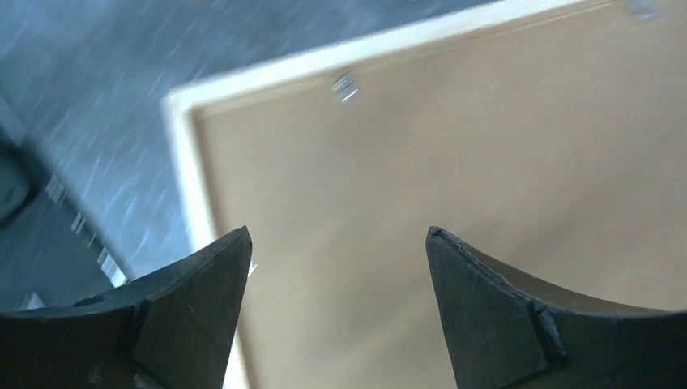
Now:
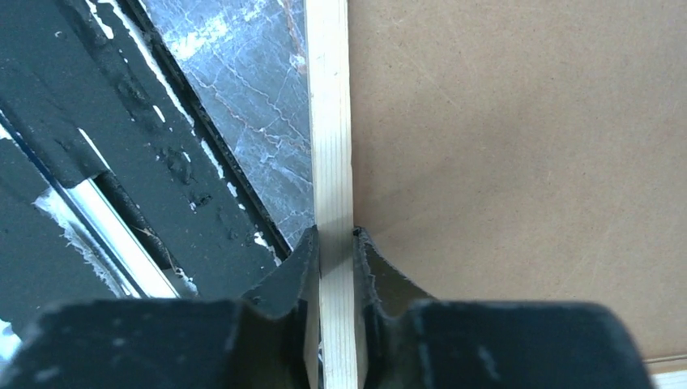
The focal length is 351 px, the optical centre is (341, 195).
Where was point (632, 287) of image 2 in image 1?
out of view
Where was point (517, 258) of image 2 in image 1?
out of view
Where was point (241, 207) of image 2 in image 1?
out of view
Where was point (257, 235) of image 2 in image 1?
out of view
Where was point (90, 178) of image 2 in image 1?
out of view
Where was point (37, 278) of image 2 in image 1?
out of view
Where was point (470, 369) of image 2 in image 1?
on the gripper
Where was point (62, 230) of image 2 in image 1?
out of view
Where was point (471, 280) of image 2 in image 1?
out of view
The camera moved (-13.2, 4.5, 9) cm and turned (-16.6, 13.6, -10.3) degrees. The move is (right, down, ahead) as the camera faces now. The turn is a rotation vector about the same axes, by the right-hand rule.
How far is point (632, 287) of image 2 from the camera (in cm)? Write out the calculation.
Same point in image 1: out of view, so can't triangulate
Depth by eye ≈ 17.9 cm
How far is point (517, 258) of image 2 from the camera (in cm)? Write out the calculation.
Same point in image 1: out of view, so can't triangulate
Depth by eye ≈ 16.8 cm
